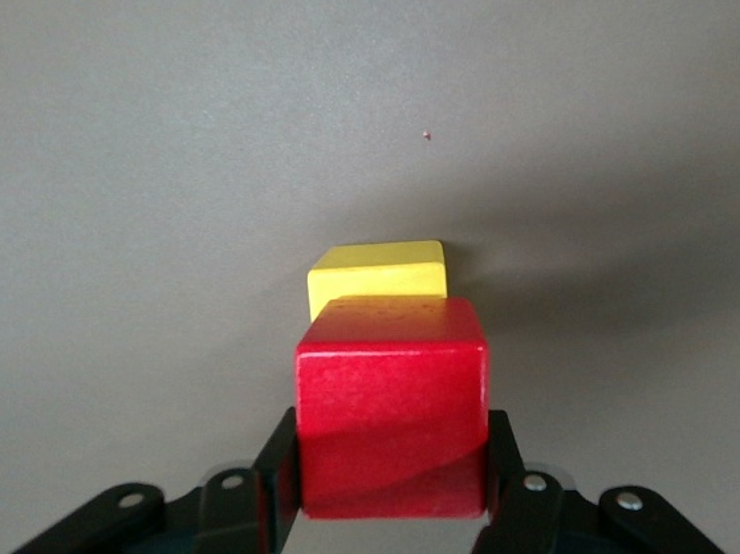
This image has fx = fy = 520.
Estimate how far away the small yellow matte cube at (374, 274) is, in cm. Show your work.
Physical span ≈ 5.1 cm
Opposite edges: (308, 286), (445, 262)
Span in pixels = √((445 − 308)² + (286 − 262)²) = 139 px
Depth = focal length × physical span / span in pixels = 520 × 5.1 / 139 = 19.1 cm
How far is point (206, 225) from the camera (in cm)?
22.8
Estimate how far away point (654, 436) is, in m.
0.250
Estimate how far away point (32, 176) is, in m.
0.222
